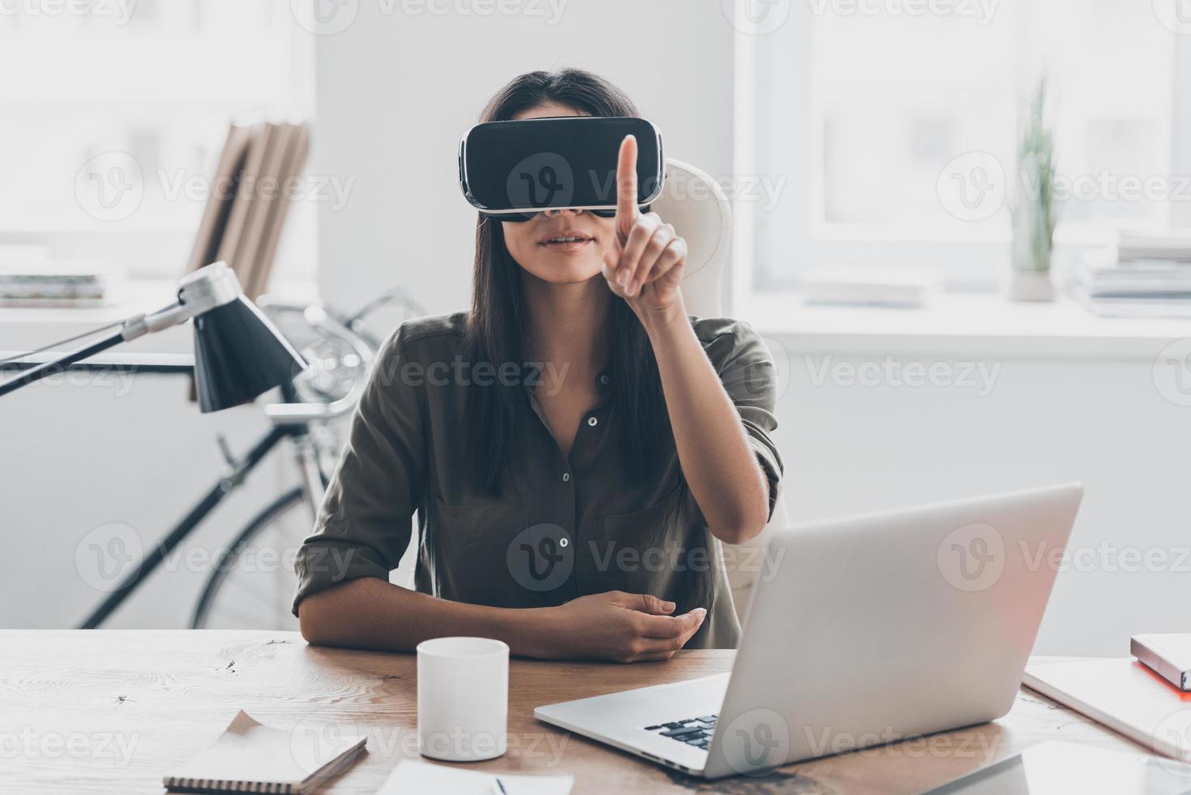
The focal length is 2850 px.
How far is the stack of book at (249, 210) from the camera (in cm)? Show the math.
Endpoints: (304, 122), (249, 296)
True size ≈ 28.0 cm
Apparent size = sqrt((304 - 249)^2 + (296 - 122)^2) = 182 px
Distance = focal length * true size / apparent size = 2850 * 28.0 / 182 = 438.5 cm
